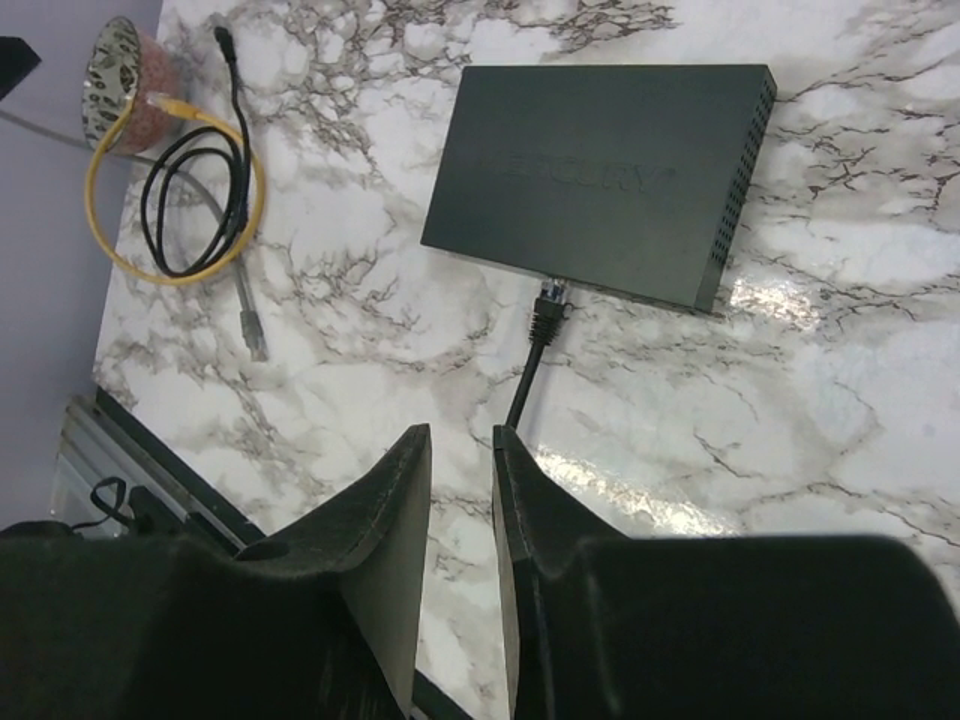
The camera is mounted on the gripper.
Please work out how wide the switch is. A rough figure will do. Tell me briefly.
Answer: My estimate is 10 cm.
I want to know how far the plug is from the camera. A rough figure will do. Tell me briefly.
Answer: It's roughly 29 cm from the lens.
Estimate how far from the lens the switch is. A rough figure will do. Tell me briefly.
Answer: I'd say 27 cm.
